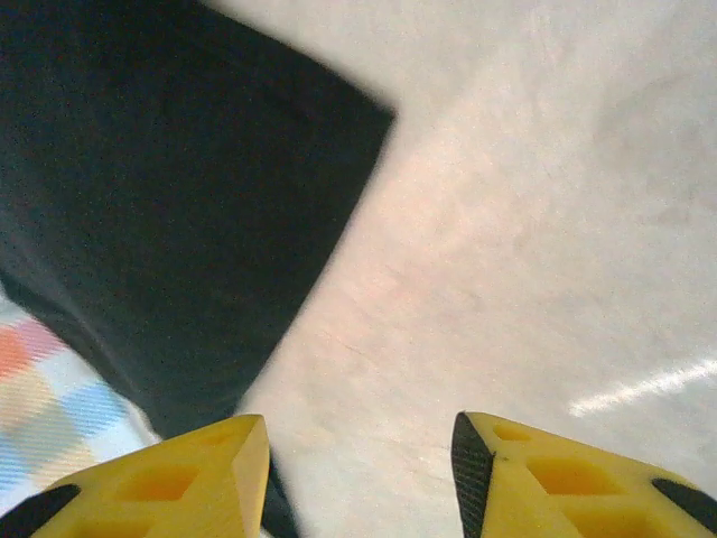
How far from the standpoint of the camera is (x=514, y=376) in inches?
8.16

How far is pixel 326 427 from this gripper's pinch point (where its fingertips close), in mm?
267

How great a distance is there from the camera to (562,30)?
0.14m

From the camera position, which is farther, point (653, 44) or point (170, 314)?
point (170, 314)

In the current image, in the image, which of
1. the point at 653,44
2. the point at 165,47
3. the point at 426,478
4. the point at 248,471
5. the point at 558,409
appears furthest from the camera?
the point at 426,478

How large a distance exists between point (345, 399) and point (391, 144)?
18.6 centimetres

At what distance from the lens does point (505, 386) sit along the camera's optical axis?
0.700ft

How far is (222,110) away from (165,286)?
14.1cm

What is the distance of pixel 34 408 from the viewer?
0.77 meters

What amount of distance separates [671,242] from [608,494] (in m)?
0.12

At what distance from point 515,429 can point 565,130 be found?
0.372 ft

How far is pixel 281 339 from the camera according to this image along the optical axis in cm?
33.1

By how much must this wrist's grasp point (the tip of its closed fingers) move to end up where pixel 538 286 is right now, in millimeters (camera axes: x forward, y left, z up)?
(88, -75, 29)

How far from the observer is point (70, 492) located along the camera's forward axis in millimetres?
61

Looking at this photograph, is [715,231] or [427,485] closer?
[715,231]

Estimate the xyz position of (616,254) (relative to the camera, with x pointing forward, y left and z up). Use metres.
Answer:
(0.156, -0.094, 0.006)

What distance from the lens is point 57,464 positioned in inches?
29.48

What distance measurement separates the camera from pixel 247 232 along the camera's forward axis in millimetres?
281

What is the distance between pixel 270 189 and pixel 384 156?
0.277ft

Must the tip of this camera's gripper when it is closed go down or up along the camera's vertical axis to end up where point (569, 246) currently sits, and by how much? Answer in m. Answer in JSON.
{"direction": "up", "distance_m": 0.044}

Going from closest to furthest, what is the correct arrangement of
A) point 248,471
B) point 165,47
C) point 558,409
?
point 248,471, point 558,409, point 165,47

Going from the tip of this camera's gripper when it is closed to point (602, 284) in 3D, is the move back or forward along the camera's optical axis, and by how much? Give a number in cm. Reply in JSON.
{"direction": "forward", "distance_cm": 7.1}

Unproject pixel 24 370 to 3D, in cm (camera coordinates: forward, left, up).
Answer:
(79.4, 60.0, -18.2)

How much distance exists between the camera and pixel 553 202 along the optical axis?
163 millimetres

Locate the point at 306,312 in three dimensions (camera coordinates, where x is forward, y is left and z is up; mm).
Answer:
(296, 31, -28)

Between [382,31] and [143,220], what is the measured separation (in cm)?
20.9

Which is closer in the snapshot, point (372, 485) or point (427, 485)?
point (427, 485)
